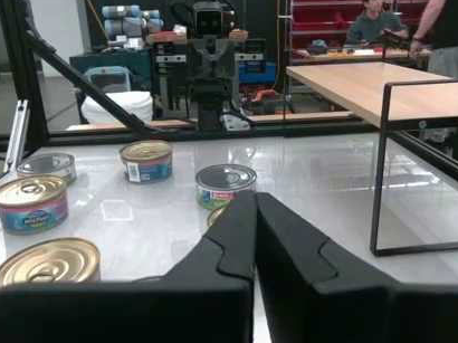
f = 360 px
[INFO] the gold-lidded tin at column 60, row 259 gripper-relative location (mm; count right and down and forward as positive): [-159, +160, +175]
[INFO] the gold-topped can at column 31, row 198 sideways correction (mm; count right as positive): -245
[INFO] the gold-topped can at column 31, row 198 approach depth from the gripper tips (mm): 293
